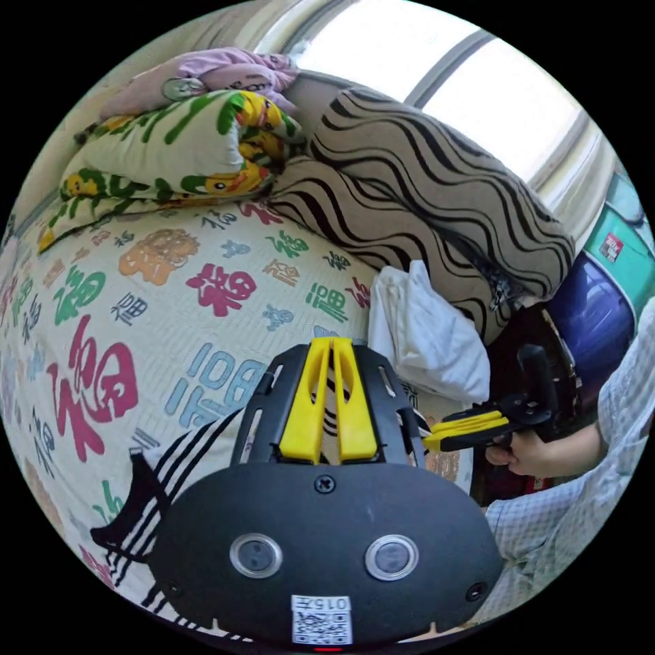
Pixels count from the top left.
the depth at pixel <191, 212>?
374 mm
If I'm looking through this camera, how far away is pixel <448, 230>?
477 mm
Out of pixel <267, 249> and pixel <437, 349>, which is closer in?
Pixel <437, 349>
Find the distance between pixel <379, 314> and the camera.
352 mm
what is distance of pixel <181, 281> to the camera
280 mm
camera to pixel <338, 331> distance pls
381 mm
